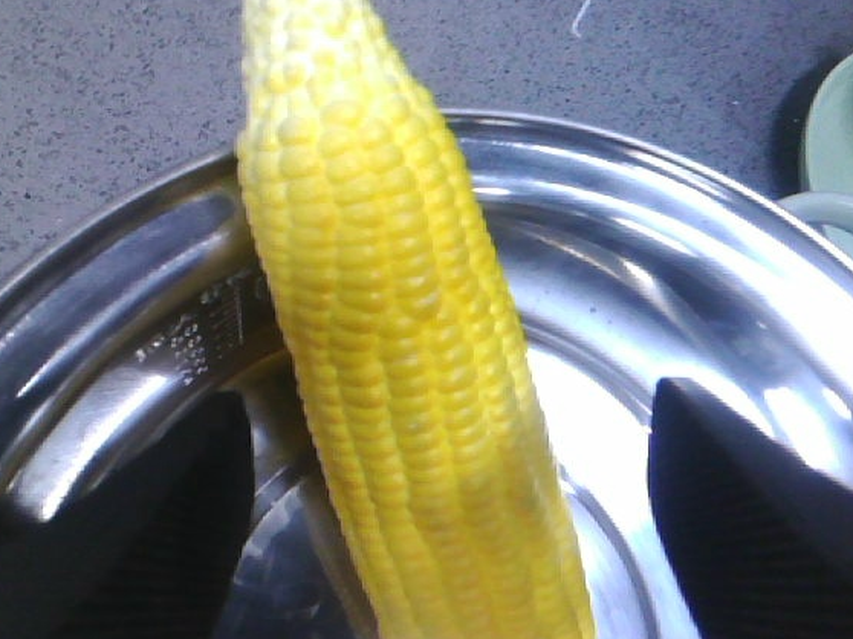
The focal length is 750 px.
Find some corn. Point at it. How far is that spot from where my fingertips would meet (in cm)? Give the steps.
Where the fingertips would meet: pixel (452, 440), depth ≈ 12.0 cm
Corn: pixel (396, 314), depth ≈ 12.7 cm
Forward = object depth − fingertip depth = 12.7 − 12.0 = 0.7 cm
Right of the fingertips ≈ -0.9 cm
Down from the fingertips ≈ -2.0 cm
Distance = √(forward² + right² + down²) = √(0.7² + (-0.9)² + (-2.0)²) = 2.3 cm
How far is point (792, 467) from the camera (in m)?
0.090
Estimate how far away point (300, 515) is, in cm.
21.4
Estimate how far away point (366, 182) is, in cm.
12.0
